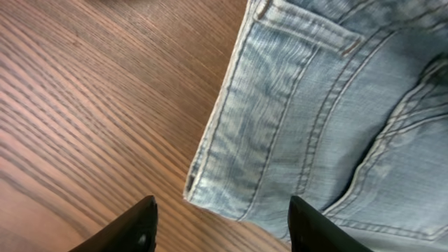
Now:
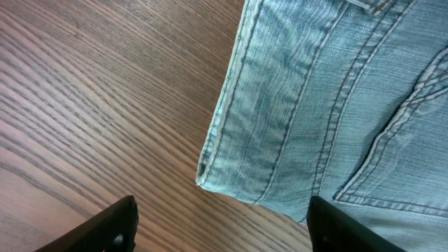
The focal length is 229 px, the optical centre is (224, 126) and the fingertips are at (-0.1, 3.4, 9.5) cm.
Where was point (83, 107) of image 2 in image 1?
[76, 114]
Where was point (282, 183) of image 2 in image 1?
[264, 203]
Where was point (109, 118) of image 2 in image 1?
[102, 126]
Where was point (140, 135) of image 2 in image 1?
[132, 144]
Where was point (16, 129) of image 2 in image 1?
[4, 132]
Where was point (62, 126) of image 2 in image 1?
[53, 130]
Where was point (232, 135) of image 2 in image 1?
[218, 156]
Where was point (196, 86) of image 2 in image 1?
[190, 100]
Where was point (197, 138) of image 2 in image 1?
[188, 150]
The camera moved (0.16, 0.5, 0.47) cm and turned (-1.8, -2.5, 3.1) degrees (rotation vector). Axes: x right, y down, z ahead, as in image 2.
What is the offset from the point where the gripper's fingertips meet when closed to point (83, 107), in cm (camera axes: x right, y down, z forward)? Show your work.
Match in image 1: (76, 114)
Lens distortion: small
Corrected for the turn = (76, 114) rotated by (1.8, 2.5, -3.1) degrees = (89, 115)
Parallax in y = 115 − 107 = 8 px, too small to triangulate
Depth ≈ 16.6 cm
Right of the camera ≈ -10.4 cm
Down from the camera ≈ -1.4 cm
From the fingertips = (right, down, depth) − fingertips = (-10.4, -1.4, 16.6) − (-0.1, 3.4, 9.5) = (-10.3, -4.8, 7.1) cm
Between the fingers? no
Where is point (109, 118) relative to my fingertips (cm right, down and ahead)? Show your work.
Match in image 1: (102, 126)
Lens distortion: small
Corrected for the turn = (102, 126) rotated by (1.8, 2.5, -3.1) degrees = (115, 125)
Parallax in y = 125 − 118 = 7 px, too small to triangulate
Depth ≈ 16.9 cm
Right of the camera = (x − centre x) × depth ÷ focal length = (109 − 224) × 16.9 ÷ 229 = -8.5 cm
Down from the camera = (y − centre y) × depth ÷ focal length = (118 − 126) × 16.9 ÷ 229 = -0.6 cm
From the fingertips = (right, down, depth) − fingertips = (-8.5, -0.6, 16.9) − (-0.1, 3.4, 9.5) = (-8.4, -4.0, 7.4) cm
Between the fingers? no
